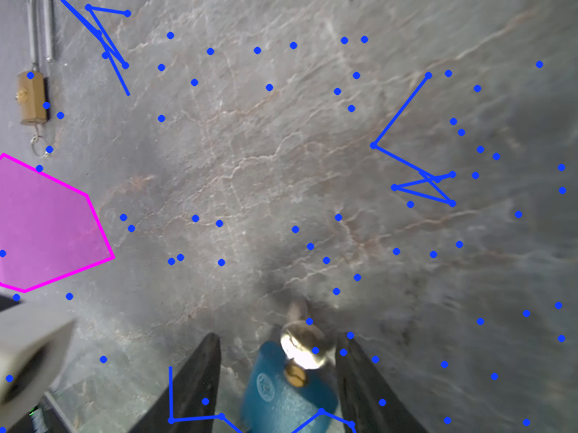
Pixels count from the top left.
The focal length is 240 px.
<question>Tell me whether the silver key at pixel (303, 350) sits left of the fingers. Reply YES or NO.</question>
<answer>NO</answer>
